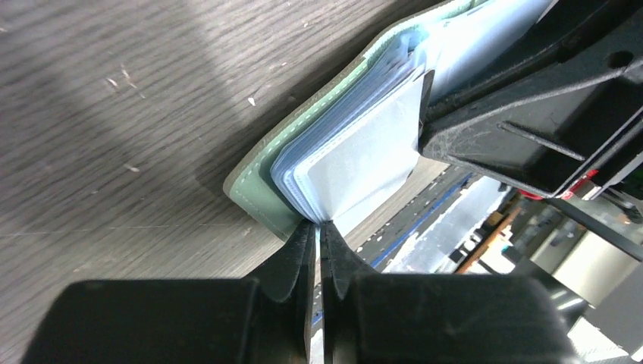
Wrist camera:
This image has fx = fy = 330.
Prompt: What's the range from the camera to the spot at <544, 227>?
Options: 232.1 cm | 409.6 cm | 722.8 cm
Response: 409.6 cm

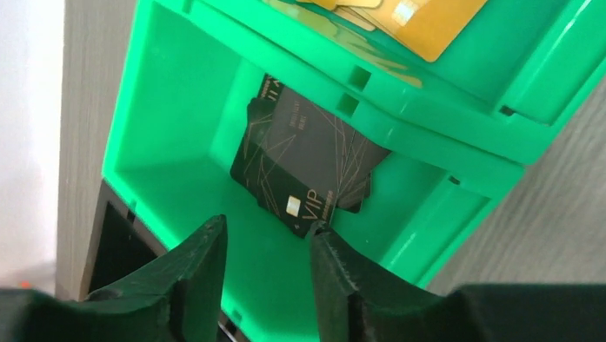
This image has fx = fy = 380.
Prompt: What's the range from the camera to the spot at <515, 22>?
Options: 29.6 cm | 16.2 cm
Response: 16.2 cm

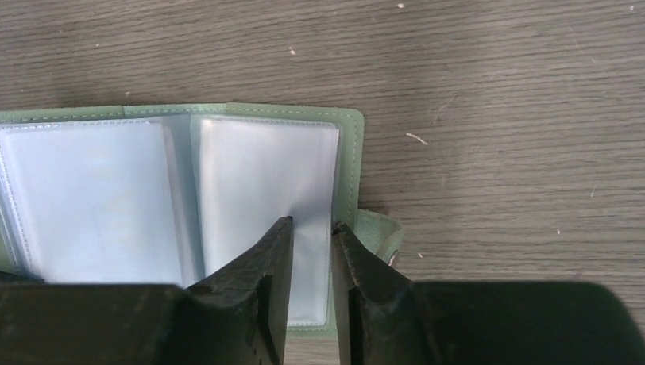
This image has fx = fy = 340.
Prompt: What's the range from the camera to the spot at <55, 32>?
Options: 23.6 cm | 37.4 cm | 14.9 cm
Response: 14.9 cm

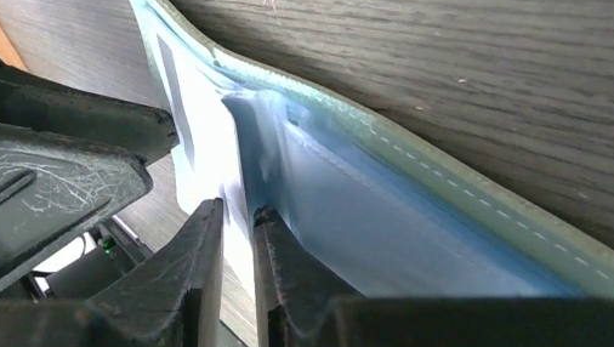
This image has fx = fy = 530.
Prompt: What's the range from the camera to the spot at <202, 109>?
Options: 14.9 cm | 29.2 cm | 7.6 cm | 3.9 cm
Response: 14.9 cm

